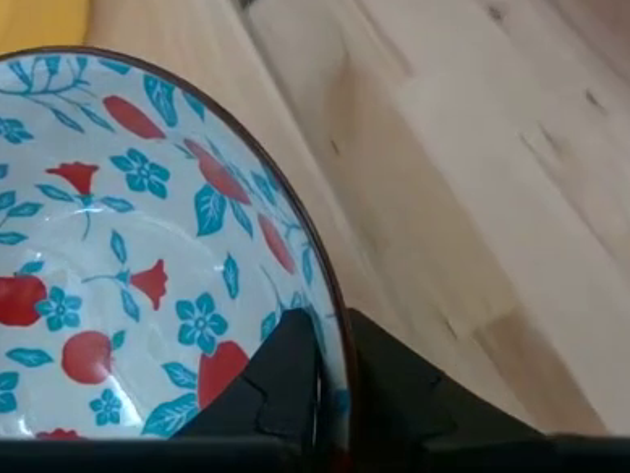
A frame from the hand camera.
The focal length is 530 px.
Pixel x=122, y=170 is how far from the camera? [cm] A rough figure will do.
approx. 12 cm
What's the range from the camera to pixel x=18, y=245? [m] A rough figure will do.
approx. 0.14 m
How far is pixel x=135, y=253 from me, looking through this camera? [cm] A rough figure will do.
approx. 13 cm
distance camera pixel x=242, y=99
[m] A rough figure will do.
approx. 0.19 m
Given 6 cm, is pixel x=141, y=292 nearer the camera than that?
no
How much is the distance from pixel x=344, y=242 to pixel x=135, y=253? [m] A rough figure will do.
approx. 0.20 m
